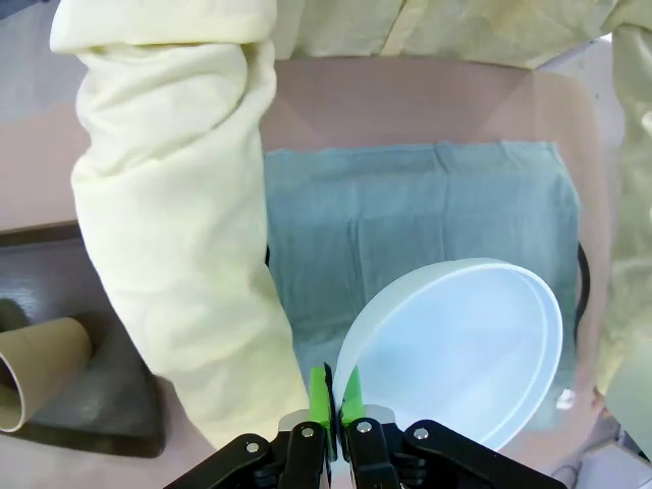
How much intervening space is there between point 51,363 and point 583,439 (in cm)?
72.0

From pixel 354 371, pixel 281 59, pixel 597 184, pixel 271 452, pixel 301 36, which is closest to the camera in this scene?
pixel 271 452

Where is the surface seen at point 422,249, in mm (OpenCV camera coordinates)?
(105, -3, 371)

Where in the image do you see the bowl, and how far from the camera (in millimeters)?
(457, 358), 173 millimeters

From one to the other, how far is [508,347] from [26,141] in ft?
1.668

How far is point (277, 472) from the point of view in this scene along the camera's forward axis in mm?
96

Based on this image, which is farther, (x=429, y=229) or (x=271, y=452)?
(x=429, y=229)

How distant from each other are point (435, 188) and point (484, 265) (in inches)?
9.66

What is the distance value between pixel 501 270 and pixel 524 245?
274mm

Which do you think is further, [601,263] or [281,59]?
[601,263]

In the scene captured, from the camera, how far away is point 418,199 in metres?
0.372

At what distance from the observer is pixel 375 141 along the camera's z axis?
1.259ft

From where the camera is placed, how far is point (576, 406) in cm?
42.2

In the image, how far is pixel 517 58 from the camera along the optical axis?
36.5 cm

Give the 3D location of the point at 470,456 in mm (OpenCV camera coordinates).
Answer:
(42, 58, 87)

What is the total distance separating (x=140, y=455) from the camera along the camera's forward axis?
35.8 cm

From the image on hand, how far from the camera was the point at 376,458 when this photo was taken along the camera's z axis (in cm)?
9.2

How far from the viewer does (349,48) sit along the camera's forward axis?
355mm
